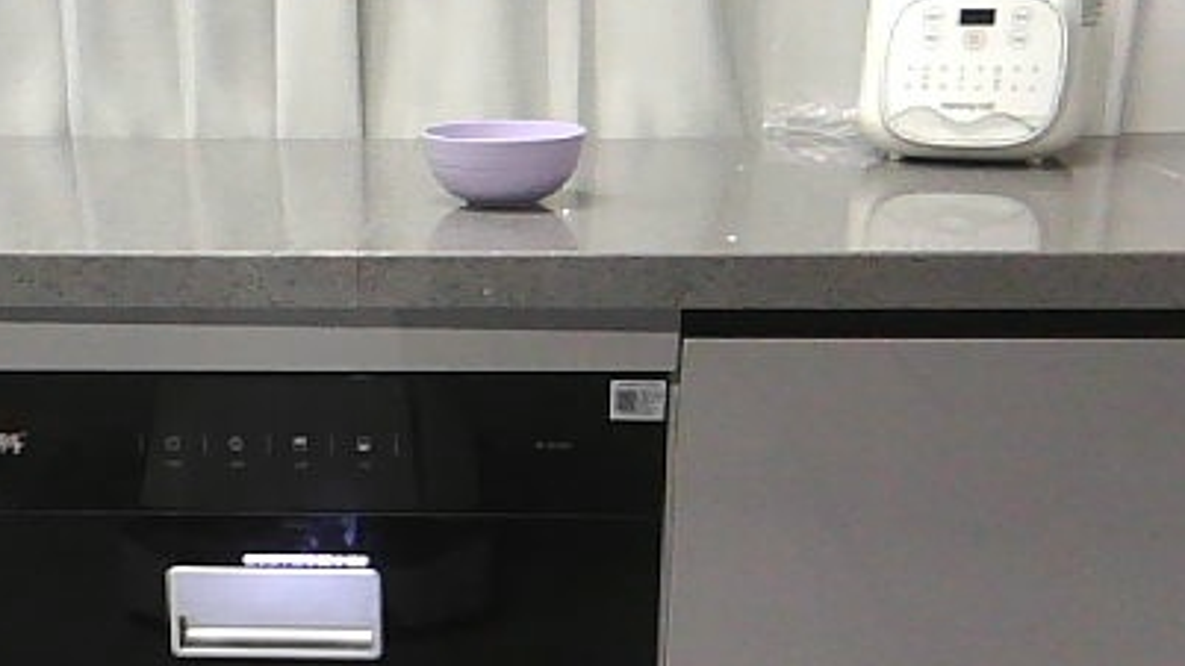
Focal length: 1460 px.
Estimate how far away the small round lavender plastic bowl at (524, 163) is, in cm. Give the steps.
Physical span ≈ 11.3 cm
Edges: (431, 163), (576, 163)
Apparent span = 576 - 431 = 145 px
Distance from the camera = focal length * physical span / apparent span = 1460 * 11.3 / 145 = 113.8 cm
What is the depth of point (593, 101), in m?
1.60
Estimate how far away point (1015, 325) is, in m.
0.98
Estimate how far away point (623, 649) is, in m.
1.11
